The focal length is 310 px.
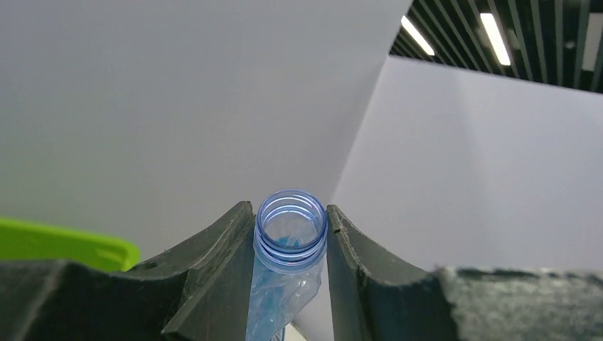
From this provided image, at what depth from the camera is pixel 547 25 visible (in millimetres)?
2782

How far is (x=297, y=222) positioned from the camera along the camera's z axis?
0.437ft

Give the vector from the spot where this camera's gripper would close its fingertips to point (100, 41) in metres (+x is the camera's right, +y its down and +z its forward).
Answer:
(-0.290, -0.214, 0.302)

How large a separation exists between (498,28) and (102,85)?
353.5 cm

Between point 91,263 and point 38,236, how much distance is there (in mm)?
81

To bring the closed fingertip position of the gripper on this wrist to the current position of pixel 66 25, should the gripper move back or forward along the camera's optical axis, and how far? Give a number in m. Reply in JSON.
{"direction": "forward", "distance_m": 0.273}

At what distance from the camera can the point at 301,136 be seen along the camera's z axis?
0.81 m

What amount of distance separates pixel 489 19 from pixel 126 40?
341.6cm

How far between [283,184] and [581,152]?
26.81 inches

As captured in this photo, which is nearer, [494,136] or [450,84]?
[494,136]

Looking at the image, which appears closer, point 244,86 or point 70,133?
point 70,133

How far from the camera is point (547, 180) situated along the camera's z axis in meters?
0.68

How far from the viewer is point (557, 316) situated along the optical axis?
30 millimetres

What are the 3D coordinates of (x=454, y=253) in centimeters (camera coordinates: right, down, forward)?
(39.5, 20.3, 77.8)

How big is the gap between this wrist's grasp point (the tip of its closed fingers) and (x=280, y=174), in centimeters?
67.3

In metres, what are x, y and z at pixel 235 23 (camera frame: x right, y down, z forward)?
(-0.121, -0.283, 0.573)

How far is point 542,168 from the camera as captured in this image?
686 millimetres

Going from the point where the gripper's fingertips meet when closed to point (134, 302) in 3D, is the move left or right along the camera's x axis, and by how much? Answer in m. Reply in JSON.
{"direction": "left", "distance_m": 0.021}

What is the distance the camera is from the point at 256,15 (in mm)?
595

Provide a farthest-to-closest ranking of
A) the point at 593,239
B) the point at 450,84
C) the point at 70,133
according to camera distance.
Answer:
the point at 450,84 → the point at 593,239 → the point at 70,133

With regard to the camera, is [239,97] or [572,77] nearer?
[239,97]

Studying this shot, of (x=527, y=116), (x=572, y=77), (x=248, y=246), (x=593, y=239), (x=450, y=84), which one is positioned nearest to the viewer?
(x=248, y=246)

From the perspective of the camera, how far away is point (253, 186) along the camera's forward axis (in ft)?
2.54

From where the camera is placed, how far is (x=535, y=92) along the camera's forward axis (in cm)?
71.2

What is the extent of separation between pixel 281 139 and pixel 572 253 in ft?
2.24

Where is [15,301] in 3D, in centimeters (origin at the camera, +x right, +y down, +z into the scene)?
(-2.9, 1.3, 3.2)

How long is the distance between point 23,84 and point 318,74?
0.56 m
